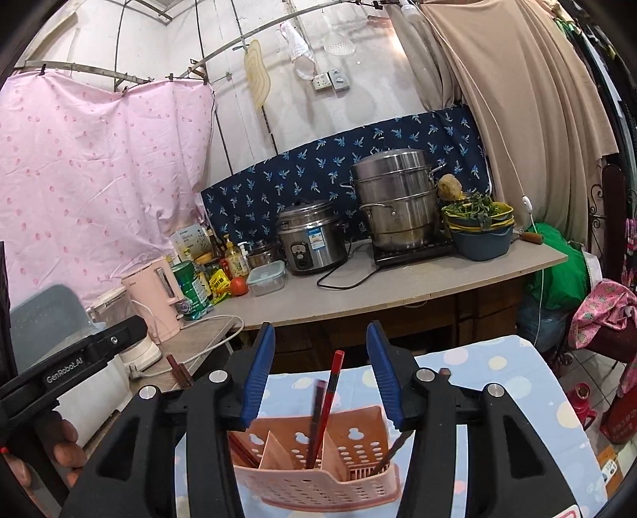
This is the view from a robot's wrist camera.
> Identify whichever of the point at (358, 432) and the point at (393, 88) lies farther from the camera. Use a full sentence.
When the point at (358, 432) and the point at (393, 88) are compared by camera distance, the farther is the point at (393, 88).
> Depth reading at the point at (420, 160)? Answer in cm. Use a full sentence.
Seen from the camera, the point at (420, 160) lies at a depth of 69.0 centimetres.
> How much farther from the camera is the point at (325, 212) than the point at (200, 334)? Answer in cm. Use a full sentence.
From the viewpoint, the point at (325, 212) is farther than the point at (200, 334) by approximately 26.7 centimetres.
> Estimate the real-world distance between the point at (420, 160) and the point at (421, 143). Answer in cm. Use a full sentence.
The estimated distance from the point at (421, 143) to the point at (420, 160) is 37.0 centimetres.
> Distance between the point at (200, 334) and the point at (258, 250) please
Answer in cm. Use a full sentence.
The point at (200, 334) and the point at (258, 250) sit about 57.1 centimetres from each other.
